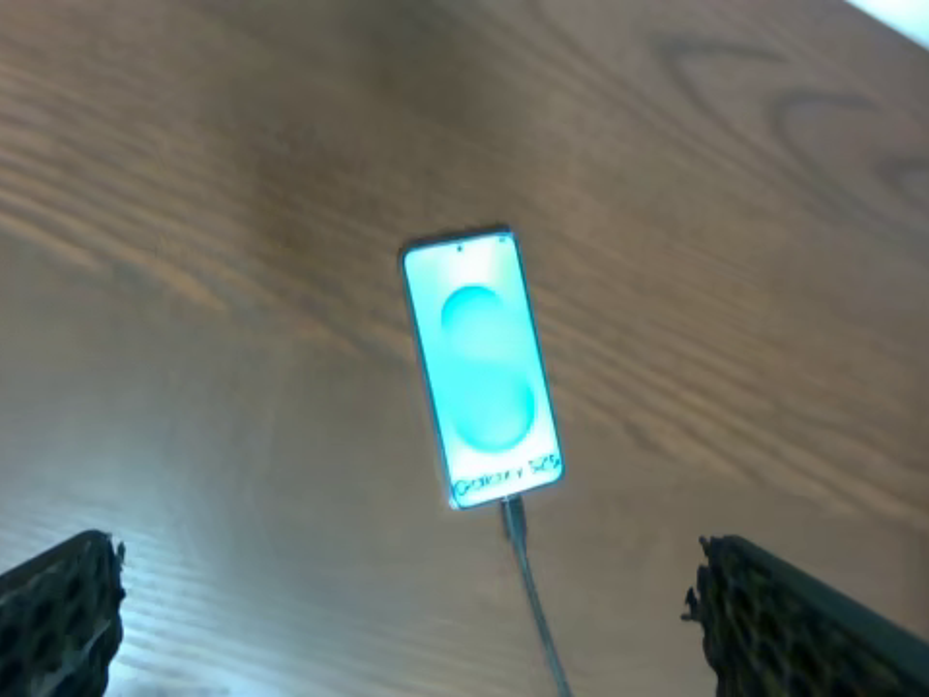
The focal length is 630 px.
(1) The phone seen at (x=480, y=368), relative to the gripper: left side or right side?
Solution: Right!
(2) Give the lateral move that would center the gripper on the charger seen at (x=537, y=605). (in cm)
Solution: I'd say 7.5 centimetres right.
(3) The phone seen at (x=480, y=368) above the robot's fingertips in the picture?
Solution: Yes.
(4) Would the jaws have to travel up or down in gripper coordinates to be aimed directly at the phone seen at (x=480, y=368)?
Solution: Move down.
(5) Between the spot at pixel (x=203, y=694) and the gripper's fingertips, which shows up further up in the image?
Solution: In the image, the gripper's fingertips appear further up.
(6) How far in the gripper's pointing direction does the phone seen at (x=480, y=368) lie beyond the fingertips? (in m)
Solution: The phone seen at (x=480, y=368): 0.239 metres.
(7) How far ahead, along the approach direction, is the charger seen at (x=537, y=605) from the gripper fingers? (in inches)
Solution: 7.5 inches.
